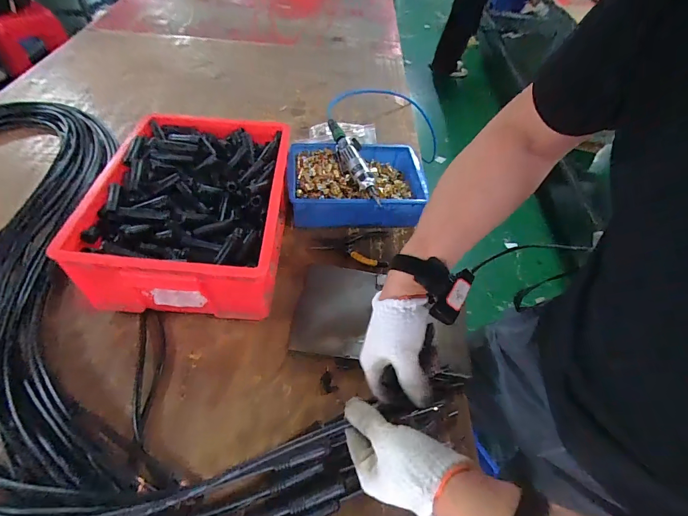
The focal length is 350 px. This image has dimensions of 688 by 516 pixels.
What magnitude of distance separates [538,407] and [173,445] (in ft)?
1.673

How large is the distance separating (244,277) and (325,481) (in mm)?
293

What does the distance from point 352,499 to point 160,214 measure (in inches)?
20.06

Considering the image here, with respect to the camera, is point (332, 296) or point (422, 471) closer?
point (422, 471)

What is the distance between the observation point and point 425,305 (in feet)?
1.411

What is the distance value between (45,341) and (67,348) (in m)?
0.039

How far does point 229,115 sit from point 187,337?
0.783 meters

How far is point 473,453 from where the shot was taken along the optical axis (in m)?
0.505

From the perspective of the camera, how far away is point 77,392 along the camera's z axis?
51.5 centimetres

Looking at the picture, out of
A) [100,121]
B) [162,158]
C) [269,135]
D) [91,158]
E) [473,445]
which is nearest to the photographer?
[473,445]

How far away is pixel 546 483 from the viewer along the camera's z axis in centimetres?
50.2

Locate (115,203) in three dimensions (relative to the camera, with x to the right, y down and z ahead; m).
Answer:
(-0.360, -0.086, 0.557)

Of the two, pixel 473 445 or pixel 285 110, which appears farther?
pixel 285 110

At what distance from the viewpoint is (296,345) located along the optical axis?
57.8 cm

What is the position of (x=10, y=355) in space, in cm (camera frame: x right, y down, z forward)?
(-50.8, 14.8, 54.0)

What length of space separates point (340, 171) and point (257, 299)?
350 millimetres

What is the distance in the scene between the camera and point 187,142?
0.693 metres

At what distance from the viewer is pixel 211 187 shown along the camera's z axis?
638 mm

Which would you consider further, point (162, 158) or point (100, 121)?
point (100, 121)

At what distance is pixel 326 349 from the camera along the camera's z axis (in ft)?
1.900

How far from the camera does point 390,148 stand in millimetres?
853

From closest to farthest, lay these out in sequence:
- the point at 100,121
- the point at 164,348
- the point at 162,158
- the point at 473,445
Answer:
the point at 473,445, the point at 164,348, the point at 162,158, the point at 100,121

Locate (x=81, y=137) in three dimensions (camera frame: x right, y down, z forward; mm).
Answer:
(-639, -294, 864)
